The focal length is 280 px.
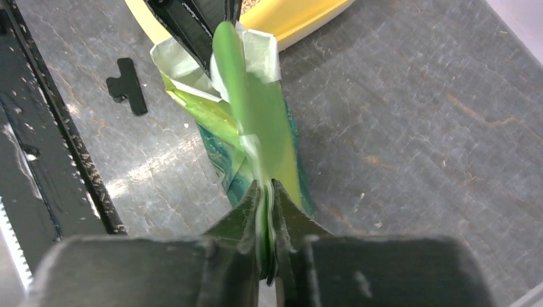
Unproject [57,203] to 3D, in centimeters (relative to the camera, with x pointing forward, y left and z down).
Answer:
(40.4, 31.5, 7.3)

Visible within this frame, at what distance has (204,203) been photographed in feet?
1.335

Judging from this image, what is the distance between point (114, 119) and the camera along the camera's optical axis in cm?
43.2

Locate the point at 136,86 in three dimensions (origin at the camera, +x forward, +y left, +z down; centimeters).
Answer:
(43.9, 21.5, -10.8)

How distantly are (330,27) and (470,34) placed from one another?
239 mm

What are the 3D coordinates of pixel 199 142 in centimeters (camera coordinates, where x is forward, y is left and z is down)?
(42.5, 10.9, -1.7)

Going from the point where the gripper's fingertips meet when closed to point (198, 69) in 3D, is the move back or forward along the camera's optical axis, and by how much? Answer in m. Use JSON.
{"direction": "forward", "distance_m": 0.074}

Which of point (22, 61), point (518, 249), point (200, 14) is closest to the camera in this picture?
point (200, 14)

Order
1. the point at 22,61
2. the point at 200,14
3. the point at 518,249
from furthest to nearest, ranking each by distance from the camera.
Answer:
the point at 22,61
the point at 518,249
the point at 200,14

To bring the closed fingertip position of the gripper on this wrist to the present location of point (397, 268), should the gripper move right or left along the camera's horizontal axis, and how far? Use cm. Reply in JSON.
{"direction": "right", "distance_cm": 1.7}

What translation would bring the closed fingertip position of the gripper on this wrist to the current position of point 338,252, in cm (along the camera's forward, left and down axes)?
(-11.7, -1.0, -0.6)

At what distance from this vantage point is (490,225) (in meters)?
0.403

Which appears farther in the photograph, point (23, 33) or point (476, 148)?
point (23, 33)

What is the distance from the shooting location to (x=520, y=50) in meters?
0.460

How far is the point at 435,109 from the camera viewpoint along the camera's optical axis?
43.8 cm

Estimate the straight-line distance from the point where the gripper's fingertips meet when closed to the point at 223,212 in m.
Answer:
0.272

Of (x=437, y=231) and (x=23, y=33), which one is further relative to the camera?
(x=23, y=33)

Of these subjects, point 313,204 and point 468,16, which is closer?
point 313,204

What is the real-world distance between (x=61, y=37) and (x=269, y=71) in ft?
1.500

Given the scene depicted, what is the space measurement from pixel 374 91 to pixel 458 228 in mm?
240

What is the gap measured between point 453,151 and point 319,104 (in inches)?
8.67

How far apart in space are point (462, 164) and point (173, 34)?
1.443ft

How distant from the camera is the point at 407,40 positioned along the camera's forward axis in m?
0.462

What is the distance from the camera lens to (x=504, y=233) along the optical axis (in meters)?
0.401

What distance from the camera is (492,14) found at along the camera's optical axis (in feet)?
1.552

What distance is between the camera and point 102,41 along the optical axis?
45.9 centimetres

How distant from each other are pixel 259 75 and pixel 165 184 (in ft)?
0.925
